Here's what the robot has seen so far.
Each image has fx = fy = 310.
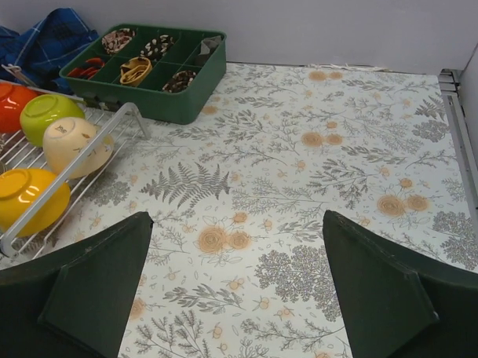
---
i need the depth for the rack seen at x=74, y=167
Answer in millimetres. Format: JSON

{"value_mm": 455}

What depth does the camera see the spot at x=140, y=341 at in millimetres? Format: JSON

{"value_mm": 384}

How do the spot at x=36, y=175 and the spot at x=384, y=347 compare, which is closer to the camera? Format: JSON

{"value": "spot at x=384, y=347"}

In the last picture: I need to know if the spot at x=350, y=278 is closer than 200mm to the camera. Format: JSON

{"value": true}

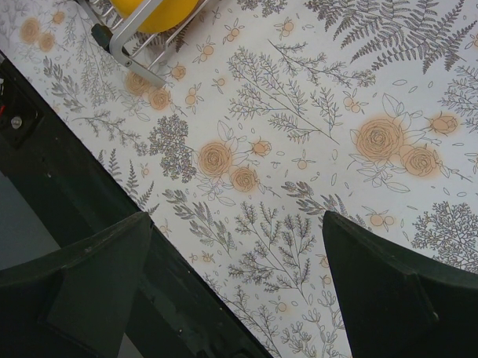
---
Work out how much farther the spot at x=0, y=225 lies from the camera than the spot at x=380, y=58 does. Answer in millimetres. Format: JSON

{"value_mm": 152}

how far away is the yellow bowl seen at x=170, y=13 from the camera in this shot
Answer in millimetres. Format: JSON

{"value_mm": 298}

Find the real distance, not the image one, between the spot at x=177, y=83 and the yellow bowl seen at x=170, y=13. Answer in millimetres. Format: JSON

{"value_mm": 84}

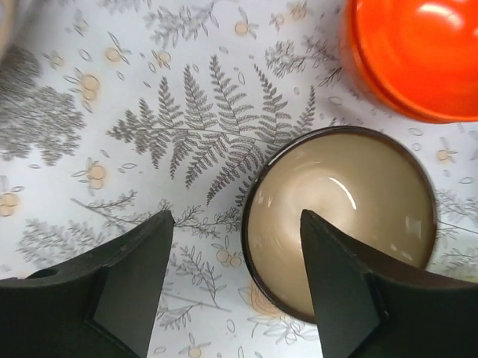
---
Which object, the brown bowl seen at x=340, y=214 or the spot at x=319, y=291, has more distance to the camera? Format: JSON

{"value": "brown bowl seen at x=340, y=214"}

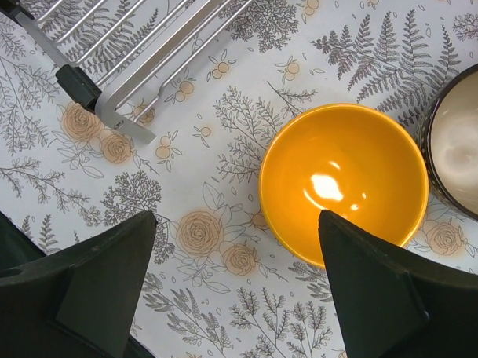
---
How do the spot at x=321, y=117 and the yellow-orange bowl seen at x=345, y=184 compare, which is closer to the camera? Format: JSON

{"value": "spot at x=321, y=117"}

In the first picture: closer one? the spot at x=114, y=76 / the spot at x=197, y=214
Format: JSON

{"value": "spot at x=197, y=214"}

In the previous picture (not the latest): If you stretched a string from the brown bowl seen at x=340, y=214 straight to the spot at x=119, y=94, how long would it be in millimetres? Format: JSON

{"value_mm": 177}

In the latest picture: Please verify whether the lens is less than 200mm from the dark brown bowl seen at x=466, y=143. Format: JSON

{"value": false}

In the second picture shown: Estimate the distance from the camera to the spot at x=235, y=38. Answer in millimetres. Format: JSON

{"value_mm": 347}

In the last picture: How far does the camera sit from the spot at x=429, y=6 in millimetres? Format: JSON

{"value_mm": 260}

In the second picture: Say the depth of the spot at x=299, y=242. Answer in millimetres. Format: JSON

{"value_mm": 314}

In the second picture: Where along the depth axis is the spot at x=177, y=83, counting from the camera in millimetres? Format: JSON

{"value_mm": 367}

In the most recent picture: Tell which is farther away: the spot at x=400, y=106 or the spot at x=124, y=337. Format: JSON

{"value": "spot at x=400, y=106"}

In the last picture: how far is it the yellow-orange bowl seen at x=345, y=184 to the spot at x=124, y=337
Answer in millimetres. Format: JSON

{"value_mm": 194}

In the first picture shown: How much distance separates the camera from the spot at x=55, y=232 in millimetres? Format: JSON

{"value_mm": 493}

